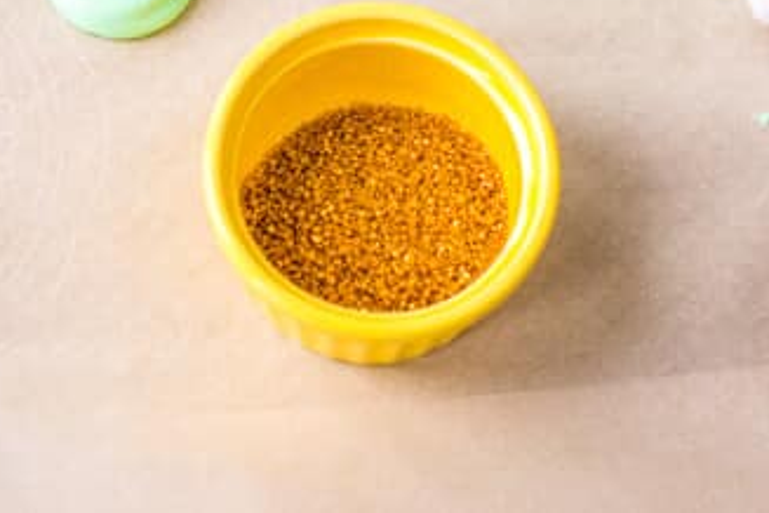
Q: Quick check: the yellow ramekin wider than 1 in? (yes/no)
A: yes
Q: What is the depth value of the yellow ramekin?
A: That's 19.4 in.
